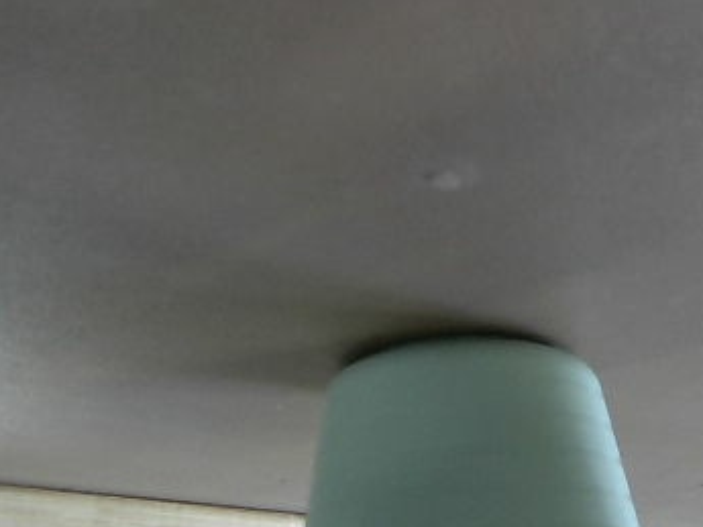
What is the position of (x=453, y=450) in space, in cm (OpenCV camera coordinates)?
(1.8, 3.3, 16.8)

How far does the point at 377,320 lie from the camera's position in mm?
175

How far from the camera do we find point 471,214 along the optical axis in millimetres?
133

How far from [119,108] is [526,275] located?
0.250ft

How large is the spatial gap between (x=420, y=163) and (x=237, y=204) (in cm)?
2.7

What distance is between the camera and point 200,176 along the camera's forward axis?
0.397 ft

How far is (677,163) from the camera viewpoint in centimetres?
11.9

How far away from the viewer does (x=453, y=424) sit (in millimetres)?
170

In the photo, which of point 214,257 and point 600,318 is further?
point 600,318

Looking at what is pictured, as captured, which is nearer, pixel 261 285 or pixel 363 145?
pixel 363 145

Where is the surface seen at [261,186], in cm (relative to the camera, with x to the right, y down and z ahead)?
(-1.2, -1.0, 12.4)

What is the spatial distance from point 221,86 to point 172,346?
0.094 metres

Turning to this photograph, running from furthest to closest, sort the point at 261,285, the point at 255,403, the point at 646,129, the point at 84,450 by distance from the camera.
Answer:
the point at 84,450 > the point at 255,403 > the point at 261,285 > the point at 646,129

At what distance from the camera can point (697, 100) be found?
0.343ft

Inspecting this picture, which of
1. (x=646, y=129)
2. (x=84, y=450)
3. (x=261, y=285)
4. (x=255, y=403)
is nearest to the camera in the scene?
(x=646, y=129)

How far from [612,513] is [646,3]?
0.361 feet

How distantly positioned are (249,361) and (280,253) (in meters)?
0.057

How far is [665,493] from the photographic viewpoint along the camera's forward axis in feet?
1.227

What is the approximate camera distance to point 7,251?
0.143 meters

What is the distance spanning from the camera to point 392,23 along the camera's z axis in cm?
9.1

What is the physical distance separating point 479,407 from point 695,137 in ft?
0.245

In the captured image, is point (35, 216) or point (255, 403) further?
point (255, 403)

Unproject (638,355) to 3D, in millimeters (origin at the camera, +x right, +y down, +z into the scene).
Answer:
(61, 19, 199)
